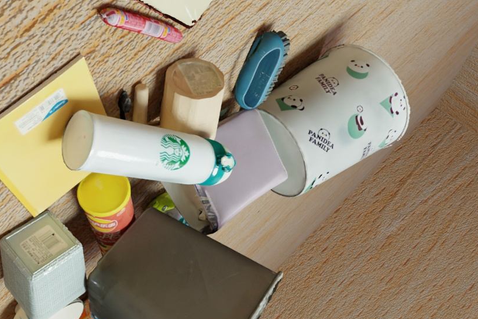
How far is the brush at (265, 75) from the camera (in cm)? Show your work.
Edge pixels: (279, 31), (244, 109)
True span across the view ≈ 13.6 cm
Span in pixels = √((279 - 244)² + (109 - 31)²) = 85 px
Focal length ≈ 540 px
Depth = focal length × true span / span in pixels = 540 × 13.6 / 85 = 86.4 cm
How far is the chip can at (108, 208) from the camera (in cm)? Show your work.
Edge pixels: (104, 174), (104, 253)
True span across the view ≈ 11.8 cm
Span in pixels = 253 - 174 = 79 px
Depth = focal length × true span / span in pixels = 540 × 11.8 / 79 = 80.7 cm
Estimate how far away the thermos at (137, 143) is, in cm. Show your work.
Edge pixels: (62, 138), (235, 161)
True span across the view ≈ 21.1 cm
Span in pixels = √((235 - 62)² + (161 - 138)²) = 175 px
Depth = focal length × true span / span in pixels = 540 × 21.1 / 175 = 65.1 cm
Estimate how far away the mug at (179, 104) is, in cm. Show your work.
Edge pixels: (133, 98), (223, 98)
True span across the view ≈ 12.1 cm
Span in pixels = 223 - 133 = 90 px
Depth = focal length × true span / span in pixels = 540 × 12.1 / 90 = 72.6 cm
